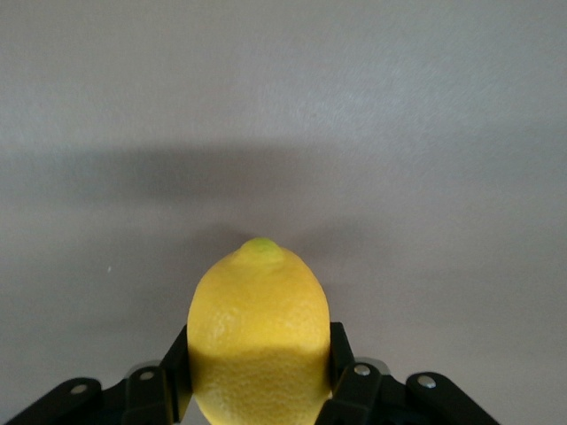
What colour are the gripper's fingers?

The gripper's fingers are black.

Need depth of the lemon at 259,341 from the camera.

It's about 0.125 metres away.

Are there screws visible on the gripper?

Yes, a few metal screws can be seen on the gripper's fingers.

What is the distance between the camera and pixel 267,400?

Around 0.122 metres.

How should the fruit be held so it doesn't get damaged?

Grip it gently but firmly on both sides, without squeezing hard enough to bruise it or break the peel.

